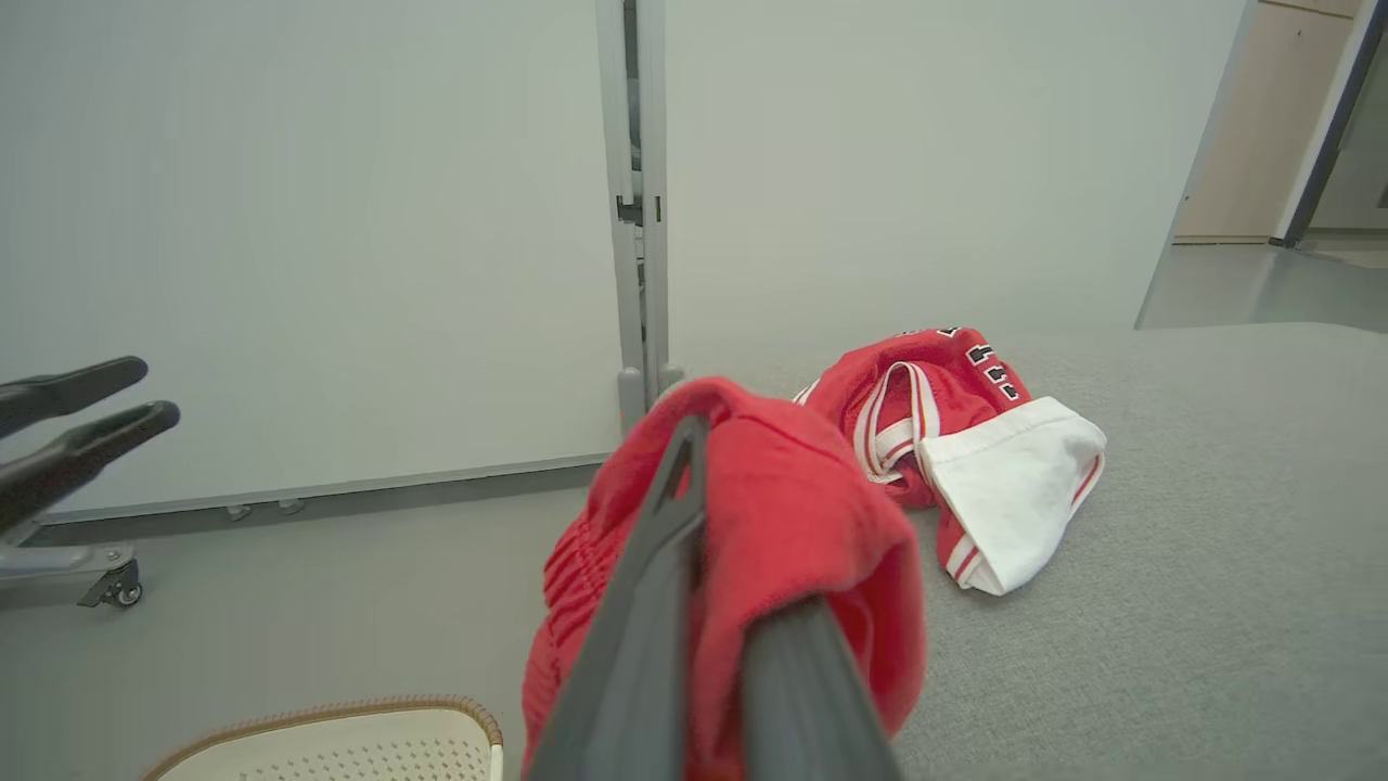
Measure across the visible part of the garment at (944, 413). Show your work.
Real size ~ 16.6 cm
Edges: (881, 342), (1059, 541)
Size in pixels = sqrt((1059 - 881)**2 + (541 - 342)**2) = 267 px
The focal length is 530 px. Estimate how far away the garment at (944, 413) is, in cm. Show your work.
Depth = focal length * real size / size in pixels = 530 * 16.6 / 267 = 33.0 cm
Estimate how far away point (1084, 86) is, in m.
0.804
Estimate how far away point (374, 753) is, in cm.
46.3
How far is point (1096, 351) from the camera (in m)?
0.575
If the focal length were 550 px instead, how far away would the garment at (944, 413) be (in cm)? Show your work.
Depth = focal length * real size / size in pixels = 550 * 16.6 / 267 = 34.2 cm
